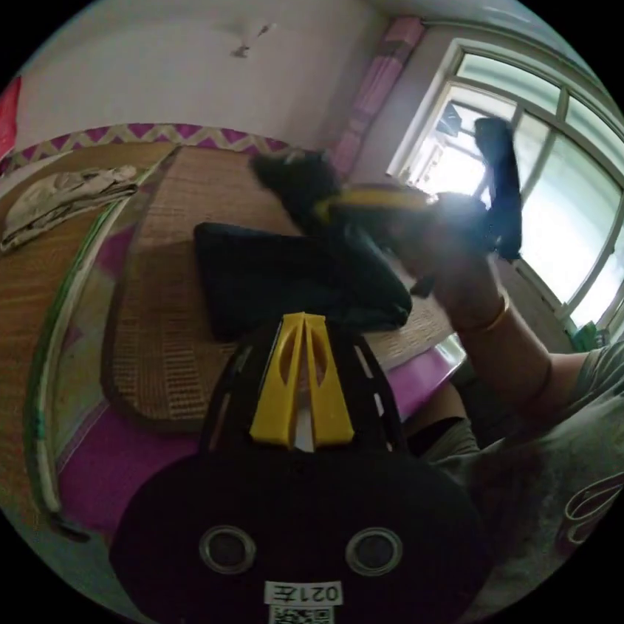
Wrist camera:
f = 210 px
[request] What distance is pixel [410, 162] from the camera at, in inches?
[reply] 63.8 in
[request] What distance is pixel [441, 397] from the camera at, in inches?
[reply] 28.7 in
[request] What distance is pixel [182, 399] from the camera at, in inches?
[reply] 8.4 in
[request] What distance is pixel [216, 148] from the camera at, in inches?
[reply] 61.7 in
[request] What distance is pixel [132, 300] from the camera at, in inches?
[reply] 10.6 in
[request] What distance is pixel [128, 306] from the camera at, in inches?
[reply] 10.2 in
